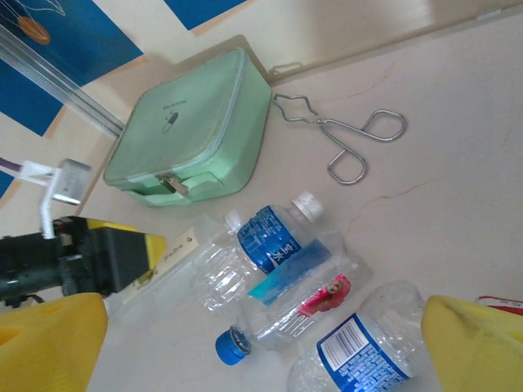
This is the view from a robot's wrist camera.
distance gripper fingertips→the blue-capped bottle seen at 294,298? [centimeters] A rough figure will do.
approx 19 cm
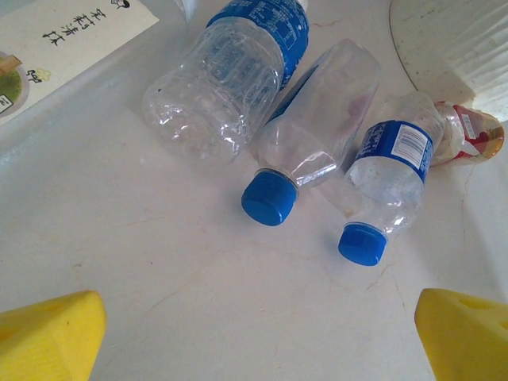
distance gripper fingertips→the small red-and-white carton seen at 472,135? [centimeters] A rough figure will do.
approx 29 cm
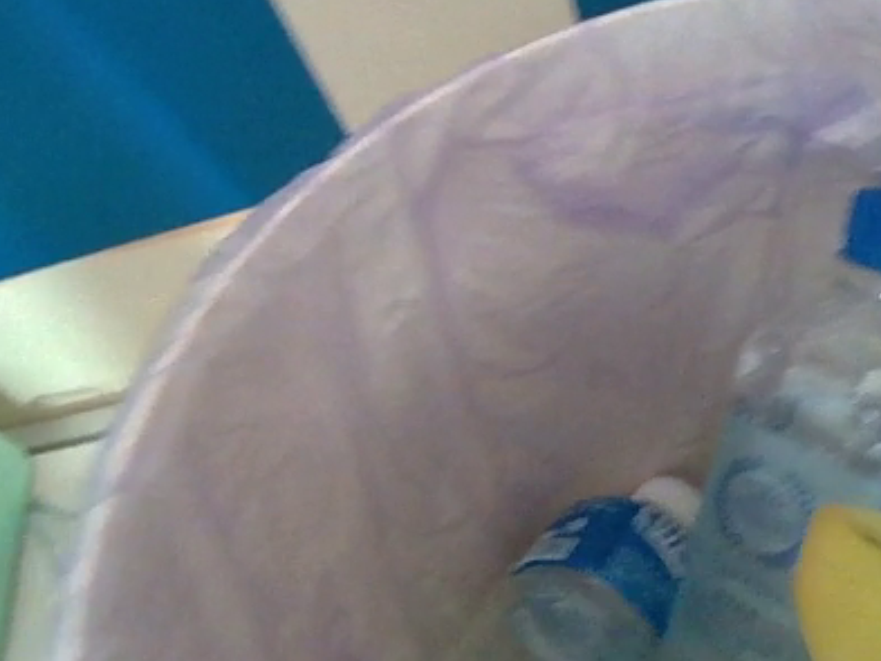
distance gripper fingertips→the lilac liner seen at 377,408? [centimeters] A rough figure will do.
approx 15 cm
